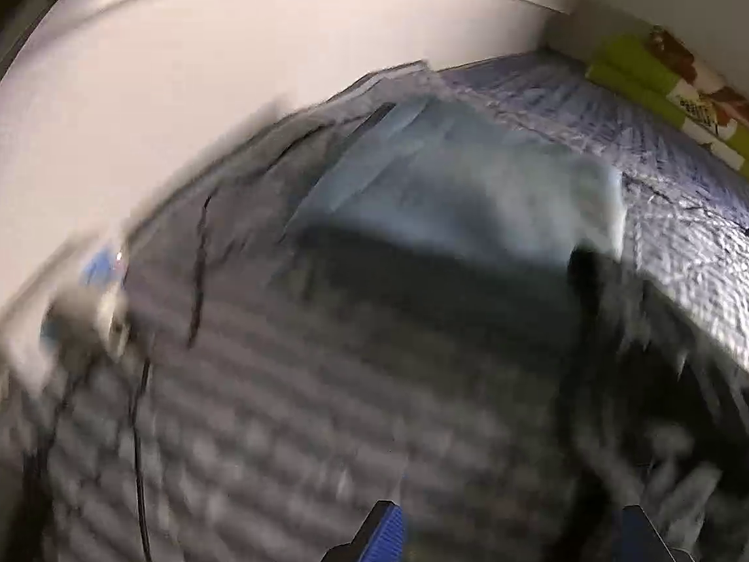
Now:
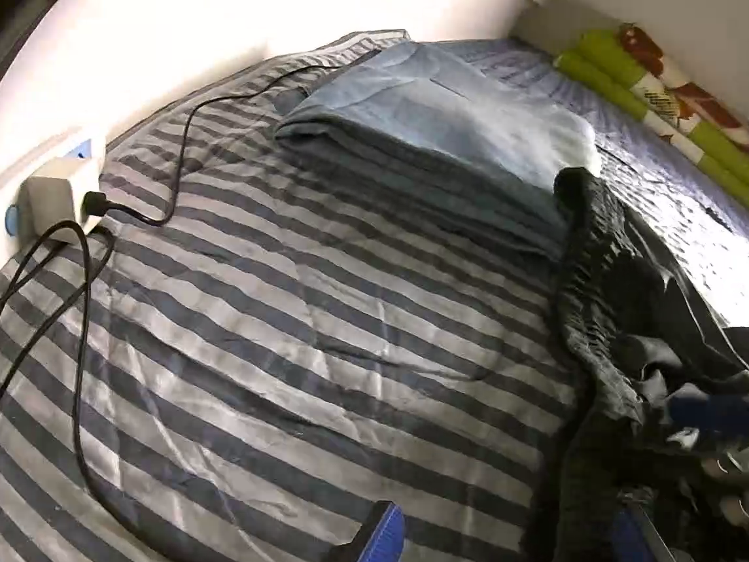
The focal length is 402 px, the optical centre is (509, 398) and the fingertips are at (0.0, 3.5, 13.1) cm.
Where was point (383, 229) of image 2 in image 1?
[399, 329]
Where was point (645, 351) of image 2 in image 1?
[649, 448]
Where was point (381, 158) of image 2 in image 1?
[389, 251]
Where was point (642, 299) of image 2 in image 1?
[653, 385]
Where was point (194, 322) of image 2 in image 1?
[234, 451]
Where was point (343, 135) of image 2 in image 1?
[347, 234]
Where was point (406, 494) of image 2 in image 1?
out of view
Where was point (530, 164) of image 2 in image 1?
[545, 239]
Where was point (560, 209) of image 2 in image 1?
[575, 294]
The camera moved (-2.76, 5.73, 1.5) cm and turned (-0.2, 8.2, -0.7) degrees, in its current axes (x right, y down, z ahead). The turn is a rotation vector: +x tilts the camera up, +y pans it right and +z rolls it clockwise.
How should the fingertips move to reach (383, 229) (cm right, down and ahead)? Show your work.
In image 1: (399, 329)
Lens distortion: too large to triangulate
Depth ≈ 22.0 cm
Right of the camera ≈ -7.6 cm
Down from the camera ≈ -10.2 cm
Offset = (right, down, depth) - fingertips = (-7.6, -10.2, 22.0) - (0.0, 3.5, 13.1) = (-7.6, -13.7, 8.9) cm
Is that point where the fingertips would close? no
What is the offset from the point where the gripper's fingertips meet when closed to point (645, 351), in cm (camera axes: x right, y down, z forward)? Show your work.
In image 1: (649, 448)
Lens distortion: small
Corrected for the turn = (649, 448) rotated by (0.2, -8.2, 0.7) degrees = (587, 446)
Disparity in y = 446 - 351 = 95 px
Pixels from centre = 446 - 398 = 48 px
Depth = (focal length × move down - pixels from centre × move ahead) / disparity = (402 × 5.73 - 48 × 1.5) / 95 = (2303.46 - 72) / 95 = 2231.46 / 95 = 23.5 cm
Right of the camera ≈ 8.3 cm
Down from the camera ≈ -2.9 cm
Offset = (right, down, depth) - fingertips = (8.3, -2.9, 23.5) - (0.0, 3.5, 13.1) = (8.3, -6.4, 10.4) cm
Is that point where the fingertips would close? no
